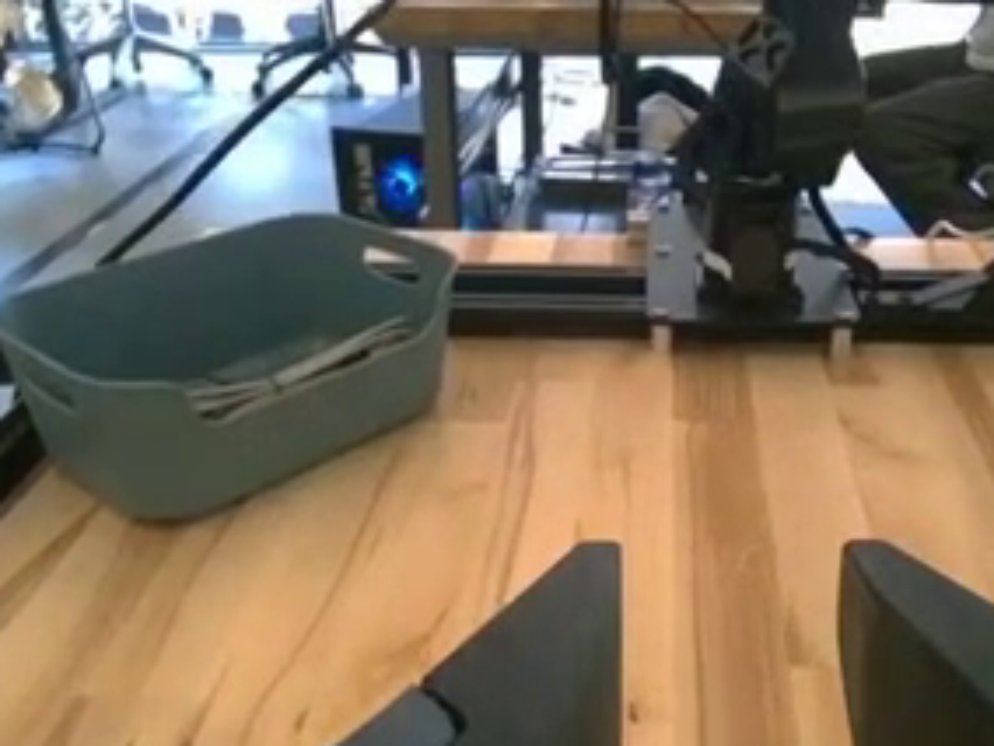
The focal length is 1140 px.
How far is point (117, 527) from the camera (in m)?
0.515
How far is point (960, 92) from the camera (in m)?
2.013
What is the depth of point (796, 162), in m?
0.639
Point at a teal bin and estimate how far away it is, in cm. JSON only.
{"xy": [194, 439], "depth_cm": 49.2}
